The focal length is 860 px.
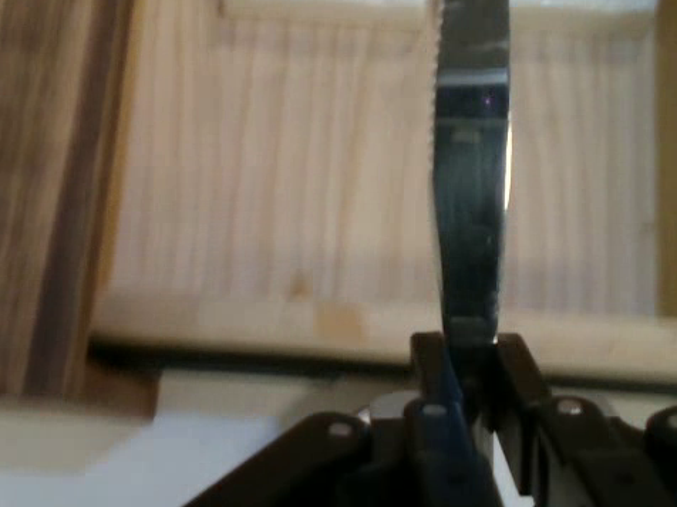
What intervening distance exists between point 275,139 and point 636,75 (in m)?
0.19

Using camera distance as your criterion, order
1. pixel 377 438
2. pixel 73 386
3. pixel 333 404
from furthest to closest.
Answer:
pixel 333 404
pixel 73 386
pixel 377 438

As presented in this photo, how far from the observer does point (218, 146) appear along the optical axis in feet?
1.47

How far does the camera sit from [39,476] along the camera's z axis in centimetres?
41.8

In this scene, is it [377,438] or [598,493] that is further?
[377,438]

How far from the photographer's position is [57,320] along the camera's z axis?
0.30 metres

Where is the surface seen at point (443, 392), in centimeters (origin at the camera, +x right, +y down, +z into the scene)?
(1.8, 2.4, 14.9)

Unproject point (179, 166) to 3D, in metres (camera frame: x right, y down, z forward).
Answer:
(-0.083, -0.045, 0.445)

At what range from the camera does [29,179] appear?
314 mm

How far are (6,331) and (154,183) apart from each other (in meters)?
0.16

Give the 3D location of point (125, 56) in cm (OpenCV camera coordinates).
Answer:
(-8.5, -7.9, 33.9)

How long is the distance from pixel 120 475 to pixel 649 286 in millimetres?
270

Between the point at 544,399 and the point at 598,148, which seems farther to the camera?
the point at 598,148

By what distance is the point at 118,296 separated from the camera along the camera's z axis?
1.102ft

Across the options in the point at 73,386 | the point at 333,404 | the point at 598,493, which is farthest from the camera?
the point at 333,404

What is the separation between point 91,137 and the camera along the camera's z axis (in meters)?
0.32

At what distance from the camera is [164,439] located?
42.0 cm

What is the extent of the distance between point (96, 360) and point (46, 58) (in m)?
0.12

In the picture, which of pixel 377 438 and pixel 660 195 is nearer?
pixel 377 438

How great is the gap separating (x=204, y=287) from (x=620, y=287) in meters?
0.20

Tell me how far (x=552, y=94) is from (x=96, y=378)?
27.1 cm

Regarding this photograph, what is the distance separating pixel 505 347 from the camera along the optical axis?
17.3 cm

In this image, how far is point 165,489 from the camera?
16.31 inches
